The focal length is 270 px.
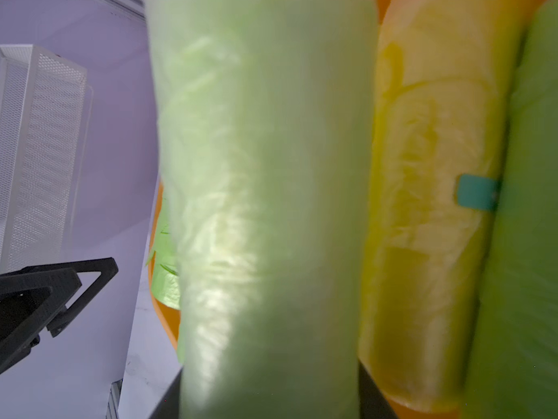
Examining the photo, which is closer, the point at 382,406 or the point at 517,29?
the point at 382,406

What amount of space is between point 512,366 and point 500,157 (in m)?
0.058

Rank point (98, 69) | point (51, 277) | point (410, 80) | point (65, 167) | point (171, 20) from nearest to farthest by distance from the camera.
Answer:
point (171, 20) → point (410, 80) → point (51, 277) → point (65, 167) → point (98, 69)

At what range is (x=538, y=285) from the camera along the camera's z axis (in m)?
0.076

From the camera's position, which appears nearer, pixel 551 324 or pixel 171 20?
pixel 171 20

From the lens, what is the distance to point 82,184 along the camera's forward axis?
19.06 inches

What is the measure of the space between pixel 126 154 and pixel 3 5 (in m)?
0.258

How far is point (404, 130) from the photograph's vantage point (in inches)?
3.90

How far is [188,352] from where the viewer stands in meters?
0.069

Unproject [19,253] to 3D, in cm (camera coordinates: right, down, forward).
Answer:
(-33.4, 5.2, 33.8)

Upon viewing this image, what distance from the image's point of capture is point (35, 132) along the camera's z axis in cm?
32.0

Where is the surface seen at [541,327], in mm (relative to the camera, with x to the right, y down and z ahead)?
(68, 28, 74)

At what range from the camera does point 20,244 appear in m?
0.337

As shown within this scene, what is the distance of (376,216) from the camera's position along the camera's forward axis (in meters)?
0.106

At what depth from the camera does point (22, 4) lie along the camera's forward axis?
395mm

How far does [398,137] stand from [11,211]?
425mm

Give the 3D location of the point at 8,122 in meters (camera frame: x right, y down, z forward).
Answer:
(-0.401, -0.120, 0.383)

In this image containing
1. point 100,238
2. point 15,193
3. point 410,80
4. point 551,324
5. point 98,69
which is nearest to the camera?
point 551,324

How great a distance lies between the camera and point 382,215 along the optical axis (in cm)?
10.4

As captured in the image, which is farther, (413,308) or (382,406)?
(413,308)

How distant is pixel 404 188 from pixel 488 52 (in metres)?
0.046

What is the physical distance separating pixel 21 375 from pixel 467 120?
2.402 ft
